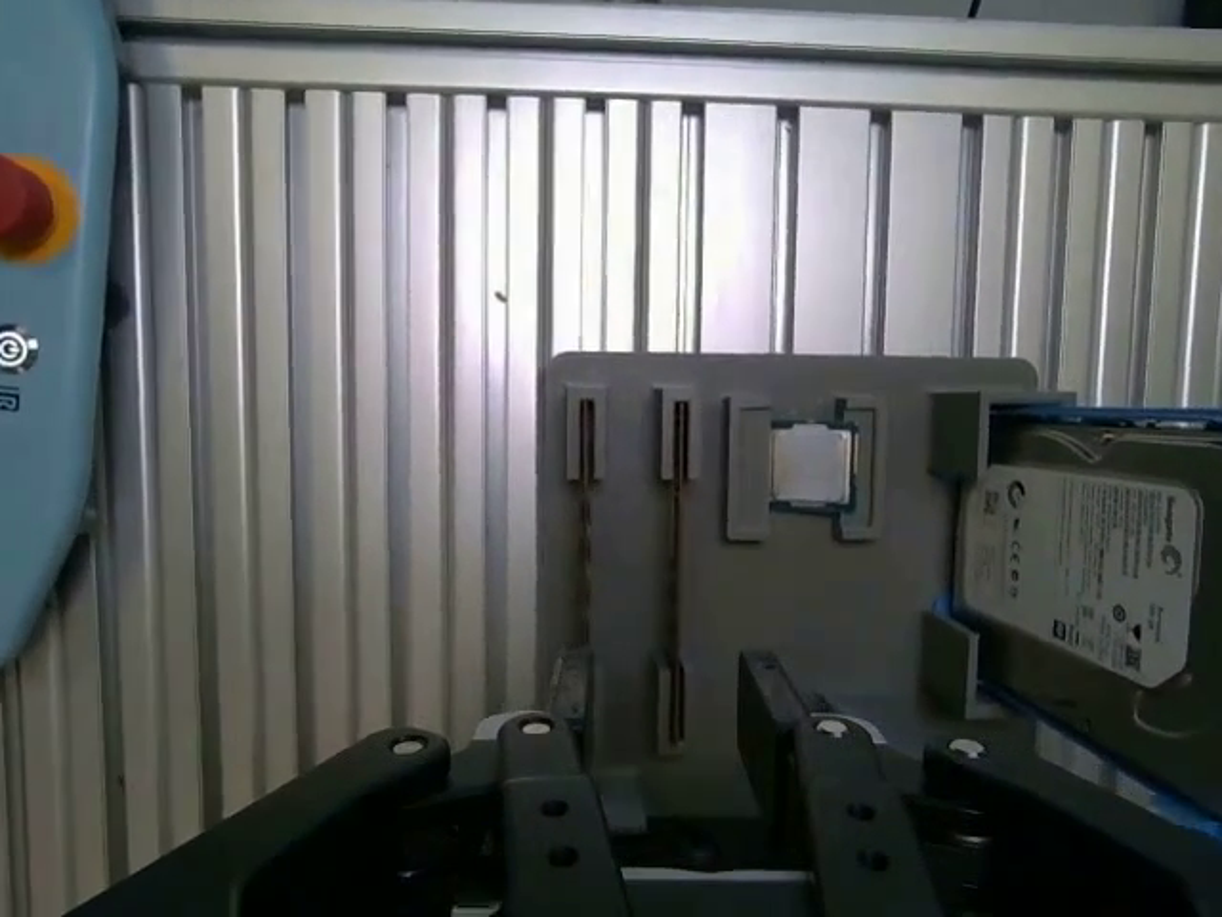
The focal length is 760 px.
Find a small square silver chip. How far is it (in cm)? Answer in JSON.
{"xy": [816, 465], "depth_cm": 30.3}
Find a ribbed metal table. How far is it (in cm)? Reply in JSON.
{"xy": [346, 383], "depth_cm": 30.7}
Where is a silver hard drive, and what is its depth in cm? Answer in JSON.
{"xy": [1089, 562], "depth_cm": 23.6}
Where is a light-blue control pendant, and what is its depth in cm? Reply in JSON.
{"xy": [48, 325], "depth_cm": 26.6}
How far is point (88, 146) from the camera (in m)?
0.263
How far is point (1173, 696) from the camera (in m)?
0.205
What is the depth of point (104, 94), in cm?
26.4
